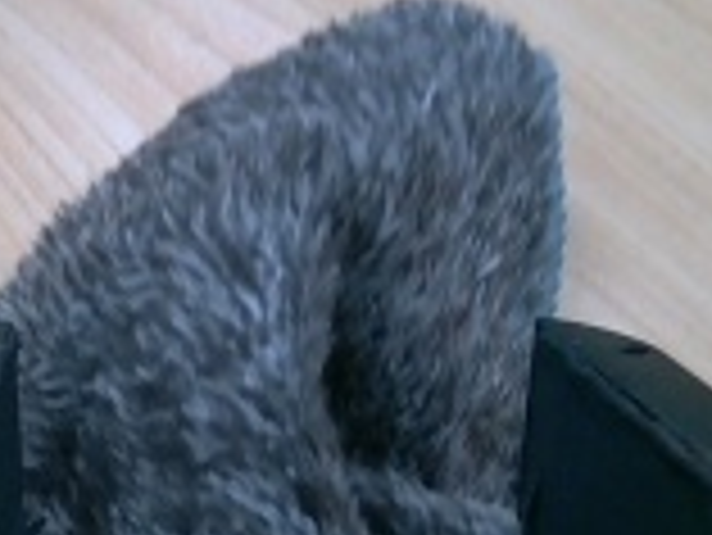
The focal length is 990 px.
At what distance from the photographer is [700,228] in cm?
20.0

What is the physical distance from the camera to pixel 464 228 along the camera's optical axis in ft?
0.496

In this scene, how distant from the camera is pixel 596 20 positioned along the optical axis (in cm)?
23.2

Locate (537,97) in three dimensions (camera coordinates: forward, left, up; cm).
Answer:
(15.8, -2.6, 2.6)

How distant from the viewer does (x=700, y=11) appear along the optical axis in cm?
24.0

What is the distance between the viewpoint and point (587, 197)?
0.200 meters

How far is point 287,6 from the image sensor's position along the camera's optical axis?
0.717 feet

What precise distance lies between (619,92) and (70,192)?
11.6cm

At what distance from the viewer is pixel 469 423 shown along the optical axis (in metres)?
0.142

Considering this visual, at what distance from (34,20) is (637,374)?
159 millimetres

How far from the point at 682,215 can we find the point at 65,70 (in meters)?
0.124

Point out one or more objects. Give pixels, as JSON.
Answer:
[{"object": "cloth", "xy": [365, 165]}]

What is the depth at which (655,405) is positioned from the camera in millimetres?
83

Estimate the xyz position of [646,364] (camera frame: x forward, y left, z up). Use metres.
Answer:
(0.091, -0.025, -0.009)
